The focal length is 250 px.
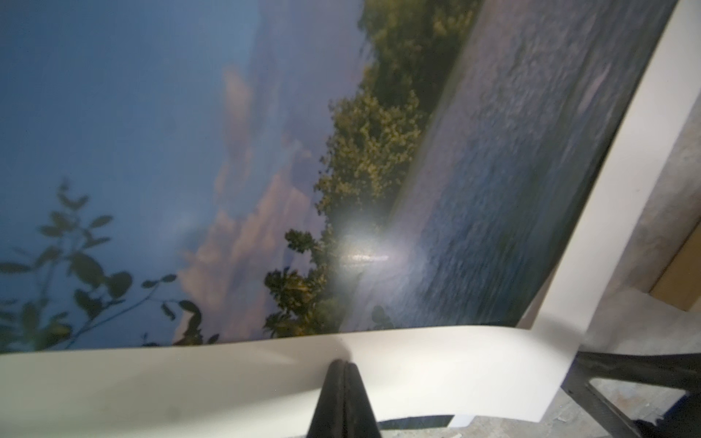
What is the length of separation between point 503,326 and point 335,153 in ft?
0.358

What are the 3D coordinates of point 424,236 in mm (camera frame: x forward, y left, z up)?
(82, -29, -1)

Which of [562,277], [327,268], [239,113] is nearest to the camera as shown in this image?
[239,113]

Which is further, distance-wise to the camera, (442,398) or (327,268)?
(442,398)

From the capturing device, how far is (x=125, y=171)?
0.054 metres

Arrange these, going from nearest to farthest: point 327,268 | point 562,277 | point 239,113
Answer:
point 239,113 < point 327,268 < point 562,277

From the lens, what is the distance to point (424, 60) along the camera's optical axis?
0.062 metres

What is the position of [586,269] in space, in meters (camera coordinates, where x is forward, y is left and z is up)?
(0.113, -0.115, -0.016)

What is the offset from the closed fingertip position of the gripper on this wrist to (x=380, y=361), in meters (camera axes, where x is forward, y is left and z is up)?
(0.005, -0.018, 0.002)

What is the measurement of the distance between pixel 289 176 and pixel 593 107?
0.101 m

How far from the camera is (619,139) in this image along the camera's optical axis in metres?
0.088

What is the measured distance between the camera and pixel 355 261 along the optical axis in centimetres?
7.8

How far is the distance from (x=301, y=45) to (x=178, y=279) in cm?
6.2

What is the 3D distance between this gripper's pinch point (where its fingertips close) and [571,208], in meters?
0.110

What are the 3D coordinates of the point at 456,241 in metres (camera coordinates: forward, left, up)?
(0.086, -0.042, -0.003)

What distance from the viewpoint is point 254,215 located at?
0.065m

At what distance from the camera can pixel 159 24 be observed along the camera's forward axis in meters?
0.047

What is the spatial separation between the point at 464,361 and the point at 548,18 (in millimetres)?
120

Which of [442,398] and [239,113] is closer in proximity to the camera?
[239,113]

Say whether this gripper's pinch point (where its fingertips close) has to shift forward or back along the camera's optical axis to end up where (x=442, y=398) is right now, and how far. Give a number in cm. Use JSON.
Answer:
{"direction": "forward", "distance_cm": 2.7}

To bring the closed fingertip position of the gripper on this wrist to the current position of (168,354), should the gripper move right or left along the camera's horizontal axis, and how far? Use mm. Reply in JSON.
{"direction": "left", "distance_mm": 50}

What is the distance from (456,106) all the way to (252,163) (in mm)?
57

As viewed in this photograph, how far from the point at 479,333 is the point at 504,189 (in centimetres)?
6.2

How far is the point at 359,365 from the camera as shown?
0.097 metres

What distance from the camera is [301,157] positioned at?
0.205 feet

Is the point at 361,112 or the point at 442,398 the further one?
the point at 442,398

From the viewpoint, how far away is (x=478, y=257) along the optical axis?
92 mm
